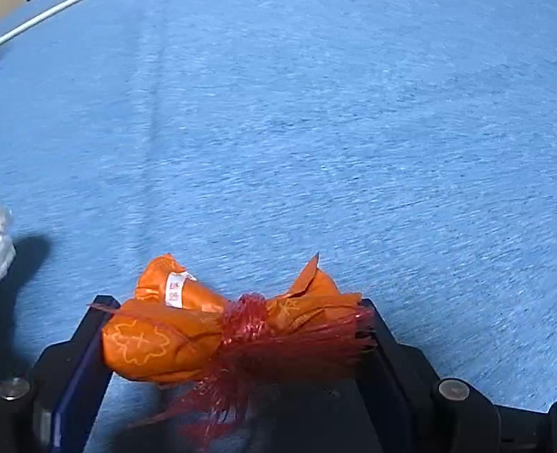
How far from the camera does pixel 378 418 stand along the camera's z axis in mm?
87

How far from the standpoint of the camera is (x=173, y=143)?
0.237m

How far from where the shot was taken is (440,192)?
185 millimetres

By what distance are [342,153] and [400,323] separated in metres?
0.090

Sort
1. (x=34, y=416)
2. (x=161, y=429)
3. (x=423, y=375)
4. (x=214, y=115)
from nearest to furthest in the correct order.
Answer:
(x=34, y=416)
(x=423, y=375)
(x=161, y=429)
(x=214, y=115)

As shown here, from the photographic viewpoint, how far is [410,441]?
7.1 cm

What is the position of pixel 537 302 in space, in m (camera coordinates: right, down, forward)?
(0.101, 0.031, 0.145)

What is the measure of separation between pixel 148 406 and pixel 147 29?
0.320 meters

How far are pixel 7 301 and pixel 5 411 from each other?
6.02 inches

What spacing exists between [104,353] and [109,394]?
73 mm

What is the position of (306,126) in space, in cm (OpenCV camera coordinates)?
(1.6, -5.3, 22.6)

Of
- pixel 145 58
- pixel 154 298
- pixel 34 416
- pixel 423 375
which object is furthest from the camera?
pixel 145 58

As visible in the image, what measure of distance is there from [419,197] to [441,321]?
0.059 meters

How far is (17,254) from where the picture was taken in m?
0.204

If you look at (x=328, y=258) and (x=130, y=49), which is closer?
(x=328, y=258)

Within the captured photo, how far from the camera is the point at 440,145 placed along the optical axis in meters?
0.202

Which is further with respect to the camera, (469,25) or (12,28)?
(12,28)

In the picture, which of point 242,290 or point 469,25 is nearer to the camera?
point 242,290

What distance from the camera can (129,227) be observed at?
20.2 cm

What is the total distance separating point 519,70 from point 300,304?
219 millimetres

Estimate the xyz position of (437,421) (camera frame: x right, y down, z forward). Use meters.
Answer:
(0.031, 0.037, 0.073)

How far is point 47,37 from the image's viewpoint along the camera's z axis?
0.396 metres

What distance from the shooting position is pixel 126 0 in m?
0.409
